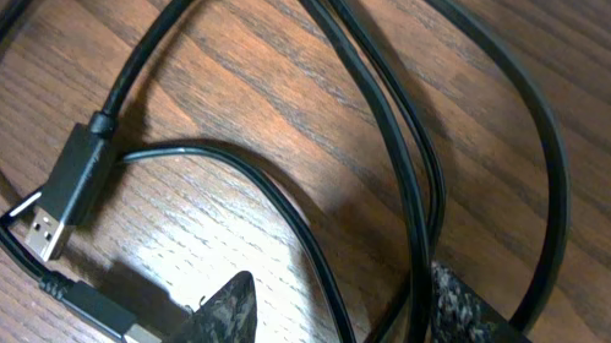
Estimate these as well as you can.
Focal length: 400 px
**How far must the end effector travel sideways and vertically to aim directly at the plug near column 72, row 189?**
Left: 7.8 cm; up: 1.7 cm.

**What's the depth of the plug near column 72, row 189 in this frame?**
11.7 cm.

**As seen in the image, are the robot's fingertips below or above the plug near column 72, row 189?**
Below.

